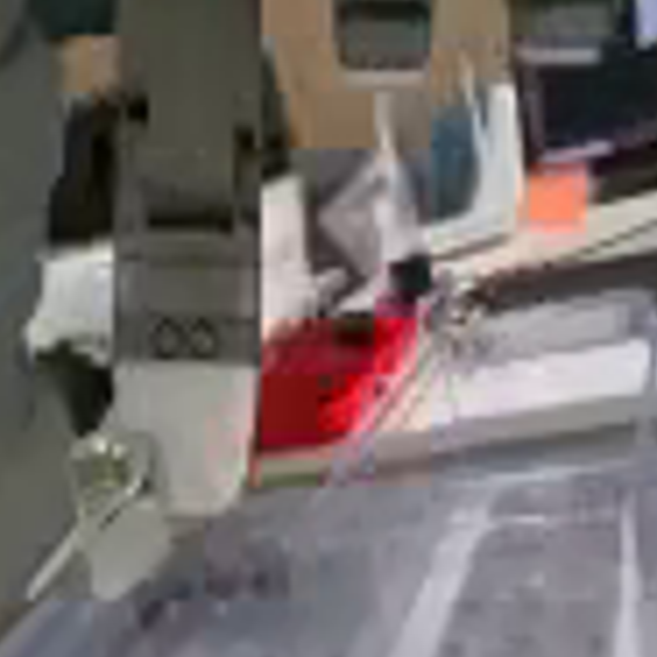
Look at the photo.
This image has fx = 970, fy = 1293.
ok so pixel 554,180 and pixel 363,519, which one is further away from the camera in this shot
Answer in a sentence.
Of pixel 554,180 and pixel 363,519, the one with the larger depth is pixel 554,180.

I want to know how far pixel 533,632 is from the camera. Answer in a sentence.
The z-distance from the camera to pixel 533,632 is 13.1 in.

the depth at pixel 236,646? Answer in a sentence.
Seen from the camera, pixel 236,646 lies at a depth of 15.0 in.

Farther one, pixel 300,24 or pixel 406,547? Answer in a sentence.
Between pixel 406,547 and pixel 300,24, the one that lies farther from the camera is pixel 300,24.

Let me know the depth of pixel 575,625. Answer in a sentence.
The estimated depth of pixel 575,625 from the camera is 13.0 in.

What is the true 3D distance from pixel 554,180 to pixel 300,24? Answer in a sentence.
As the crow flies, pixel 554,180 to pixel 300,24 is 71.3 in.

